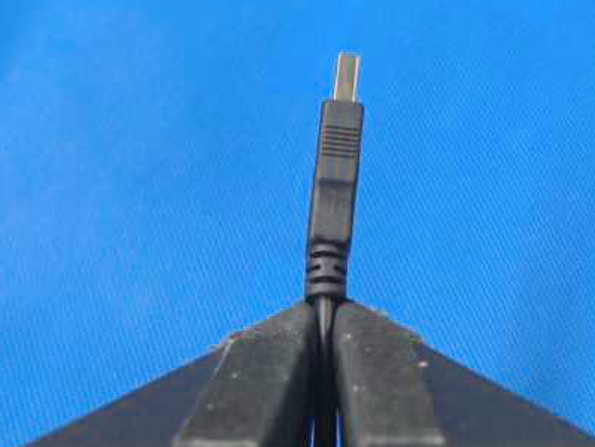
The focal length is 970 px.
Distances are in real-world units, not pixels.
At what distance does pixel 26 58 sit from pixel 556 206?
0.526 ft

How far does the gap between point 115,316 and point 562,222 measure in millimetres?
124

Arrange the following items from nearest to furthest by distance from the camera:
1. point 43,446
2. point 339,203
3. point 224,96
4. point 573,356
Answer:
point 43,446
point 339,203
point 573,356
point 224,96

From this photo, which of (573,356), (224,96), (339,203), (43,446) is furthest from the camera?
(224,96)

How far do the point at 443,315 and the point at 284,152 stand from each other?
66mm

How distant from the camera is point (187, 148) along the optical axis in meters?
0.278

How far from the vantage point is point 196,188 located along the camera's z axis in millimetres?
271

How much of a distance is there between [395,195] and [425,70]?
4.6 cm

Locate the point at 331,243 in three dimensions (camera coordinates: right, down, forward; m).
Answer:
(0.006, 0.003, 0.159)

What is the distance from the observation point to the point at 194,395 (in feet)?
0.321

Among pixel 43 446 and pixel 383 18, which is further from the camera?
pixel 383 18

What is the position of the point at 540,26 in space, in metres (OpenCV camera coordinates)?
(0.075, -0.061, 0.302)

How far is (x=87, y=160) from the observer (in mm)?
275

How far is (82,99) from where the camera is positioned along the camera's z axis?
0.286 metres

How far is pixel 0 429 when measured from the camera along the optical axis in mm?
235

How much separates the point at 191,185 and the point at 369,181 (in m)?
0.049

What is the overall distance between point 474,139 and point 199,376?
190 mm

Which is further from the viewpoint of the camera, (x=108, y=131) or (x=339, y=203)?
(x=108, y=131)

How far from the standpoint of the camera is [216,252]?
0.261m

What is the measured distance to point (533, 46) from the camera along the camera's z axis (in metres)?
0.298

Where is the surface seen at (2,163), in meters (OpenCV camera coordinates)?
(-0.082, -0.017, 0.274)

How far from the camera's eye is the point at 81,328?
0.249 m

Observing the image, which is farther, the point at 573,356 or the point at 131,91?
the point at 131,91
